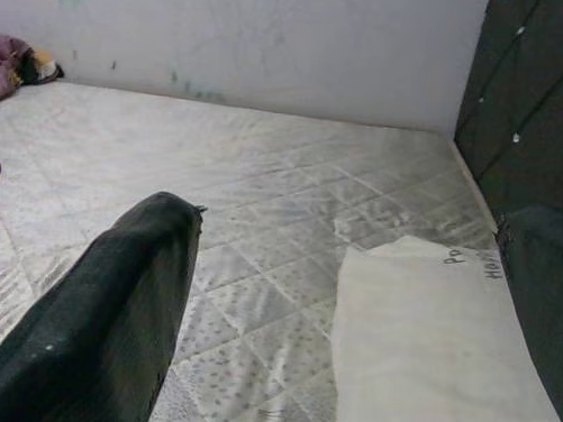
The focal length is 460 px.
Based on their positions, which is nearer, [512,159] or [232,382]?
[232,382]

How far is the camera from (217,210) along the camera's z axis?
2.908 feet

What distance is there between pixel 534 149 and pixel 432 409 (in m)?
0.578

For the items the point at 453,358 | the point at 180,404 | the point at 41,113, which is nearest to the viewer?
the point at 453,358

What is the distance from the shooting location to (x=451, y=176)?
1.078m

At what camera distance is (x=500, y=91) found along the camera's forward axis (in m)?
0.966

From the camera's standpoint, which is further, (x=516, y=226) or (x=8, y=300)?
(x=8, y=300)

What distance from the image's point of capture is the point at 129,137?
3.727 feet

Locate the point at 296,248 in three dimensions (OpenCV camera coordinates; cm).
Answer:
(2.6, 6.5, 80.0)

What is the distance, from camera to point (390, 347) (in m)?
0.463

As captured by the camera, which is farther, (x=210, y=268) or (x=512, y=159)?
(x=512, y=159)

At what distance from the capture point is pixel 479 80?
1123mm

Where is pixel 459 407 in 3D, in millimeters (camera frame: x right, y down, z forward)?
(147, 163, 376)

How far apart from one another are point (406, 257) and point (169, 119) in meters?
0.861

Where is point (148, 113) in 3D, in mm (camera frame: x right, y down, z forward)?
(-360, -266, 1276)

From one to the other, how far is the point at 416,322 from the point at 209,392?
254mm

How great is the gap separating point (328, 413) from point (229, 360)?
13.9cm

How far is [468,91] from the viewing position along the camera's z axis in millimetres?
1201

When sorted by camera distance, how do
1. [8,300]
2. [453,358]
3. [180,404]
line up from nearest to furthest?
[453,358], [180,404], [8,300]

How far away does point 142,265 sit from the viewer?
0.229ft

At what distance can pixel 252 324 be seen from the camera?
645 mm

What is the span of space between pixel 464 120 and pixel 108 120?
0.940 metres

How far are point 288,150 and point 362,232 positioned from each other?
0.369m
